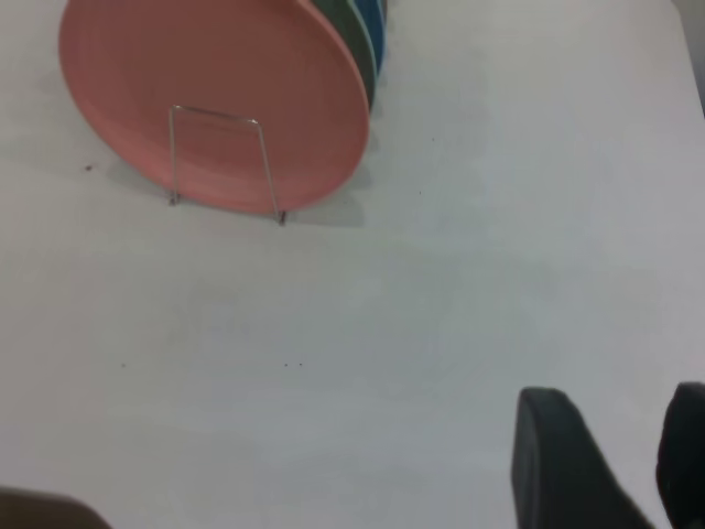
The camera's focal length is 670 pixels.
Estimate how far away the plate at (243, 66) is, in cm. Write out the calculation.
Actual size ≈ 19.9 cm
Edges: (80, 111), (369, 111)
Apparent size = 369 - 80 = 289 px
Distance = focal length · actual size / apparent size = 670 · 19.9 / 289 = 46.1 cm
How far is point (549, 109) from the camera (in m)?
0.592
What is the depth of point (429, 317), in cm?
47.7
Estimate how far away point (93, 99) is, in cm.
45.9
